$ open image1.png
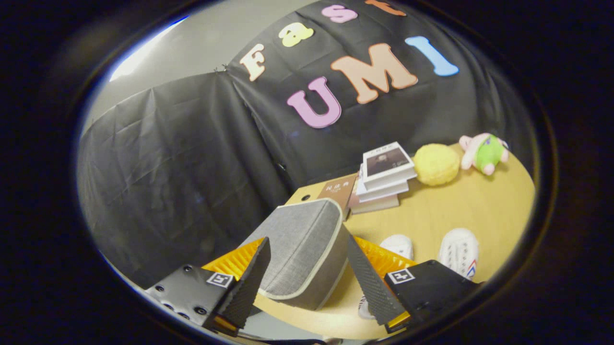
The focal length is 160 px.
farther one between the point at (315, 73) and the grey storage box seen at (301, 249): the point at (315, 73)
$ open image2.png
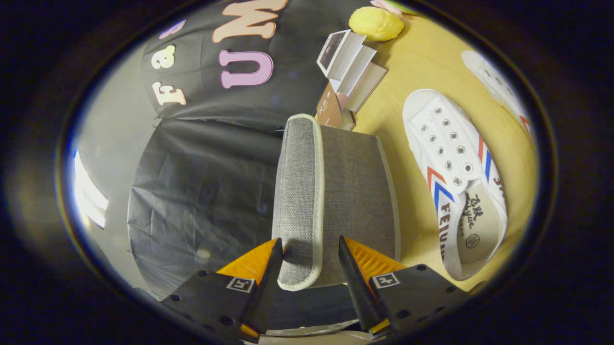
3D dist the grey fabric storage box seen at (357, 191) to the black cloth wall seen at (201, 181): 97.6 cm
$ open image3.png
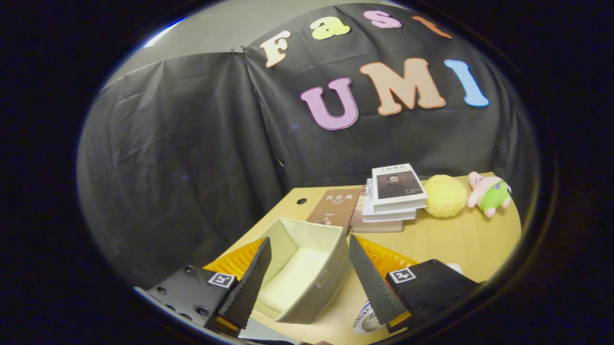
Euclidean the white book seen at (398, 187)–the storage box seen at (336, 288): 39.1 cm
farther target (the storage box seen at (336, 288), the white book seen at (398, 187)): the white book
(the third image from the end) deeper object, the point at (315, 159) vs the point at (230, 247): the point at (315, 159)
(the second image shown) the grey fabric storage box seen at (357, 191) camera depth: 20.7 cm
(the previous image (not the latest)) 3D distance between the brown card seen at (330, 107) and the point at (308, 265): 49.6 cm
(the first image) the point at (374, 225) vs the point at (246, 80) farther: the point at (246, 80)
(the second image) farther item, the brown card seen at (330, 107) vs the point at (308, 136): the brown card seen at (330, 107)
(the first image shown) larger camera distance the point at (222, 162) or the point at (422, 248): the point at (222, 162)
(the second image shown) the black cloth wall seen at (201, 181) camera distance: 82.9 cm
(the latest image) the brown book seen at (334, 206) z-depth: 61.0 cm
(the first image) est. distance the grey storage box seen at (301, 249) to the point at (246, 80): 136.5 cm
